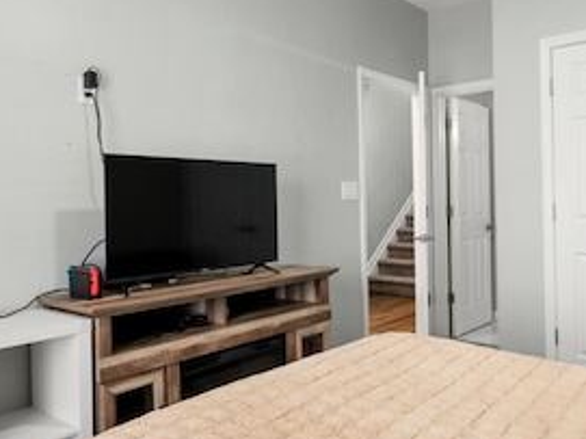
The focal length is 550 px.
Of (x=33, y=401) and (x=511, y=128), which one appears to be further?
(x=511, y=128)

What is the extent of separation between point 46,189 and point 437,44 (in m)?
3.33

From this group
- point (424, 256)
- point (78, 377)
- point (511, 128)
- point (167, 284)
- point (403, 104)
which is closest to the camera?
point (78, 377)

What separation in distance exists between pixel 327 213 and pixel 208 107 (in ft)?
3.65

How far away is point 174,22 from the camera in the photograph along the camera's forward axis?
113 inches

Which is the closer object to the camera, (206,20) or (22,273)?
(22,273)

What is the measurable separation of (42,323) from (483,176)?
12.8 feet

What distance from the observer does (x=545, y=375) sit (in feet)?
4.96

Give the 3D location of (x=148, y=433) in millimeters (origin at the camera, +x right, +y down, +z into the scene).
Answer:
(-297, 462, 1267)

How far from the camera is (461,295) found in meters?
4.59

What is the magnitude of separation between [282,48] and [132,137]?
1171 mm

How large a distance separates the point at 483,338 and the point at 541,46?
262cm

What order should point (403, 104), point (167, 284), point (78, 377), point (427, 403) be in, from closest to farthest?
1. point (427, 403)
2. point (78, 377)
3. point (167, 284)
4. point (403, 104)

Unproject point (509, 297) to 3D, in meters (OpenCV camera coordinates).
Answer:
(1.40, 0.50, 3.35)

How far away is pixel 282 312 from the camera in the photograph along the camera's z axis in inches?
111

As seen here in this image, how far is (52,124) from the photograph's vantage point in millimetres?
2469

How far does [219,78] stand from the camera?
10.1 ft

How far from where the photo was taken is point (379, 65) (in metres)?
4.07

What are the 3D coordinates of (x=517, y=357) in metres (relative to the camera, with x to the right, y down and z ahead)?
(0.73, 0.44, 1.67)

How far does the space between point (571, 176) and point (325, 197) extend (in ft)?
5.14

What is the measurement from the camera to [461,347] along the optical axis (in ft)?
5.88

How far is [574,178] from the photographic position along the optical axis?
3.03 m
